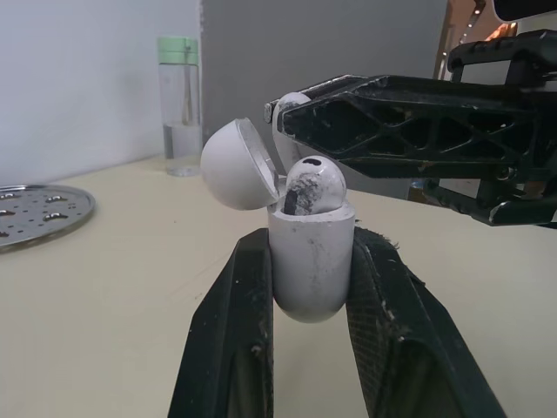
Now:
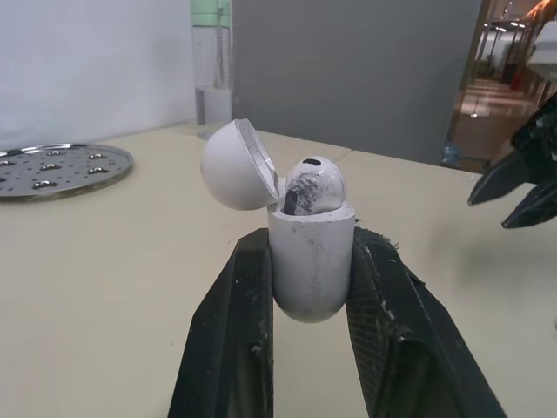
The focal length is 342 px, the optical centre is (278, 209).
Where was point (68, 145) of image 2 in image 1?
[23, 187]
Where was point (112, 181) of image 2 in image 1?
[71, 228]
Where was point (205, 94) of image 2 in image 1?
[173, 130]
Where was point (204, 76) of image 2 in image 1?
[171, 112]
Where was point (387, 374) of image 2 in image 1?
on the gripper
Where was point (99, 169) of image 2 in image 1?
[57, 214]
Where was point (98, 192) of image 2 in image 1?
[55, 241]
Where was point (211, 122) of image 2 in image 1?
[179, 156]
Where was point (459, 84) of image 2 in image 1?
hidden
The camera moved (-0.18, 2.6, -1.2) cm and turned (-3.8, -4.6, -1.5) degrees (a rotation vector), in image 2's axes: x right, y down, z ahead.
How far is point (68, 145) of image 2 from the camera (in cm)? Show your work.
Match in image 1: (23, 187)
Lens distortion: small
Without the rotation = (23, 187) rotated by (3.8, 4.6, 1.5) degrees = (63, 160)
Disparity in y = 160 - 145 = 15 px
Pixels from centre = 160 - 209 = -49 px
Depth = (focal length * move down - pixels from centre * move ahead) / disparity = (342 * 2.6 - (-49) * (-1.2)) / 15 = (889.2 - 58.8) / 15 = 830.4 / 15 = 55.4 cm
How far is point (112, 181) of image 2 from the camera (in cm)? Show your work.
Match in image 1: (71, 228)
Lens distortion: small
Without the rotation = (71, 228) rotated by (3.8, 4.6, 1.5) degrees = (107, 200)
Disparity in y = 200 - 181 = 19 px
Pixels from centre = 200 - 209 = -9 px
Depth = (focal length * move down - pixels from centre * move ahead) / disparity = (342 * 2.6 - (-9) * (-1.2)) / 19 = (889.2 - 10.8) / 19 = 878.4 / 19 = 46.2 cm
